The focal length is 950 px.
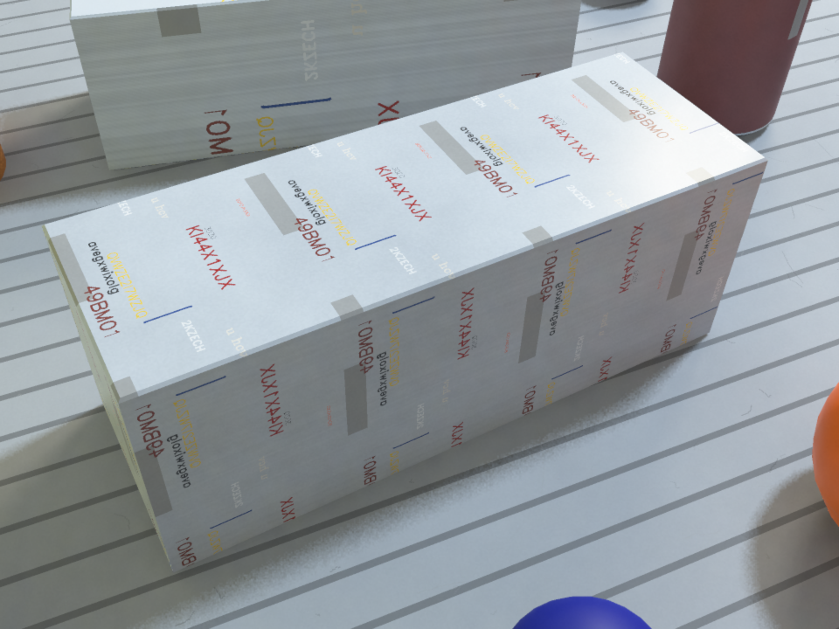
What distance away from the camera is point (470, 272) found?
9.41 inches

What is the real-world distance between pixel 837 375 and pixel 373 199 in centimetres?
16.9

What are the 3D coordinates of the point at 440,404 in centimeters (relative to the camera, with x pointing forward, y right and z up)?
(27.1, 0.6, -2.6)

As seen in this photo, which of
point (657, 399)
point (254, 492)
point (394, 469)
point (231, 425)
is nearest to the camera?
point (231, 425)

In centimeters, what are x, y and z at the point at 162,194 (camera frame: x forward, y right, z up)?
(25.7, -7.0, 3.3)

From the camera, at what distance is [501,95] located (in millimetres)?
295

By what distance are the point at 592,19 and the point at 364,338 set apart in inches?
12.13

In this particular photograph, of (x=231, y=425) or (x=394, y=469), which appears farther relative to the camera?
(x=394, y=469)

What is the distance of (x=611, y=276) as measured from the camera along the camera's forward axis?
0.894 feet

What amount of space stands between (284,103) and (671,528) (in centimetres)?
22.3

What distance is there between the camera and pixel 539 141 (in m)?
0.278

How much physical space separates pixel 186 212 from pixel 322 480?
0.082 meters

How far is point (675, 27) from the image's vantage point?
391 millimetres

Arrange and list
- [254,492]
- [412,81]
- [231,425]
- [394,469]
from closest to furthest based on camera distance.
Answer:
[231,425], [254,492], [394,469], [412,81]

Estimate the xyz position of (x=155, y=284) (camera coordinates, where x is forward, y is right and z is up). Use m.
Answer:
(0.233, -0.065, 0.007)

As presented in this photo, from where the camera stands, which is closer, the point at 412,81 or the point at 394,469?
the point at 394,469

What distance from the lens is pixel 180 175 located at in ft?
1.260

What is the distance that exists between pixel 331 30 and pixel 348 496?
185 millimetres

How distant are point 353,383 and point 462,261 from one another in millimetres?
42

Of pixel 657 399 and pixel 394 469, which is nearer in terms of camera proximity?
pixel 394 469

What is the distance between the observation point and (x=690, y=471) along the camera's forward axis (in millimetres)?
286

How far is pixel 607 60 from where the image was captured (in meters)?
0.311

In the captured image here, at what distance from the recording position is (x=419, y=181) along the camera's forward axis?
263mm
